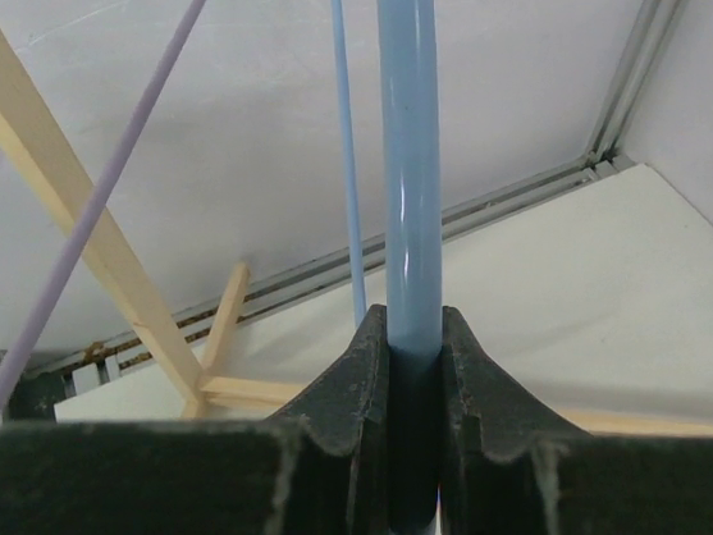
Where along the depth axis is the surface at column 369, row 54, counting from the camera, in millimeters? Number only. 469
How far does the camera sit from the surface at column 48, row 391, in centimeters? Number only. 55.1
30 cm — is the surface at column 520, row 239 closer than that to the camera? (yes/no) no
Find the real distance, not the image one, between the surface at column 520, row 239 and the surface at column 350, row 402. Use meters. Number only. 0.556
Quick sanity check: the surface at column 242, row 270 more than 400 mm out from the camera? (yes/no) yes
